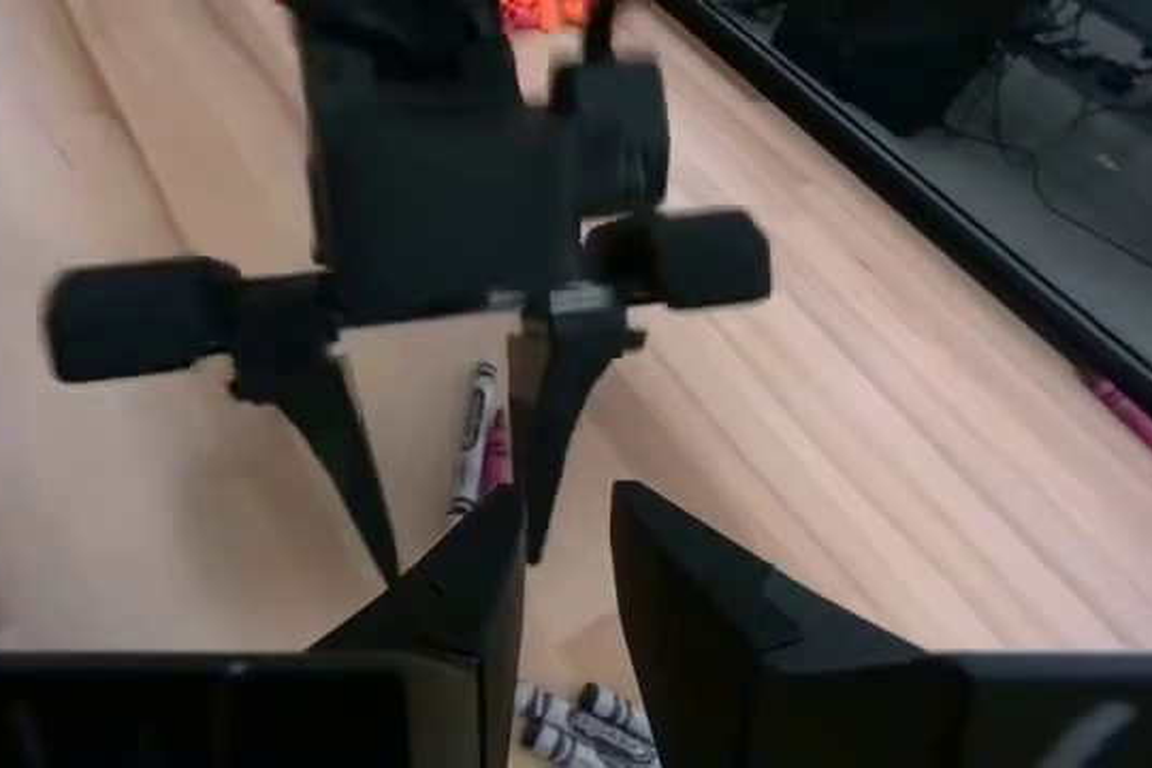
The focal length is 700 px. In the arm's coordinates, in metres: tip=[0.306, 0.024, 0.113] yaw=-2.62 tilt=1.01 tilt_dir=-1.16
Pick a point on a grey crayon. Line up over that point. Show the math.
Grey crayon: pixel (606, 705)
Going straight down, the gripper lands at: (466, 698)
Offset right in the image ~ 0.043 m
Offset up in the image ~ -0.002 m
Image right, in the arm's axes = (cos(yaw), sin(yaw)) = (cos(-2.62), sin(-2.62)) = (-0.867, -0.498)
Image up, in the arm's axes = (-sin(yaw), cos(yaw)) = (0.498, -0.867)
Move = offset right * image right + offset up * image up = 0.043 * (-0.867, -0.498) + (-0.002) * (0.498, -0.867) = (-0.038, -0.020) m
Goal = tip + move = (0.306, 0.024) + (-0.038, -0.020) = (0.268, 0.004) m
Length of the move = sqrt((-0.038)**2 + (-0.020)**2) = 0.043 m
Lined up before the move (within 0.02 m)? 0.043 >= 0.02, so no
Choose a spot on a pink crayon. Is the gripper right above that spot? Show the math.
Pink crayon: pixel (1114, 397)
Going straight down, the gripper lands at: (466, 698)
Offset right in the image ~ 0.332 m
Offset up in the image ~ 0.161 m
Image right, in the arm's axes = (cos(yaw), sin(yaw)) = (cos(-2.62), sin(-2.62)) = (-0.867, -0.498)
Image up, in the arm's axes = (-sin(yaw), cos(yaw)) = (0.498, -0.867)
Move = offset right * image right + offset up * image up = 0.332 * (-0.867, -0.498) + 0.161 * (0.498, -0.867) = (-0.208, -0.305) m
Goal = tip + move = (0.306, 0.024) + (-0.208, -0.305) = (0.098, -0.281) m
Length of the move = sqrt((-0.208)**2 + (-0.305)**2) = 0.369 m
Lined up (within 0.02 m)? 0.369 >= 0.02, so no
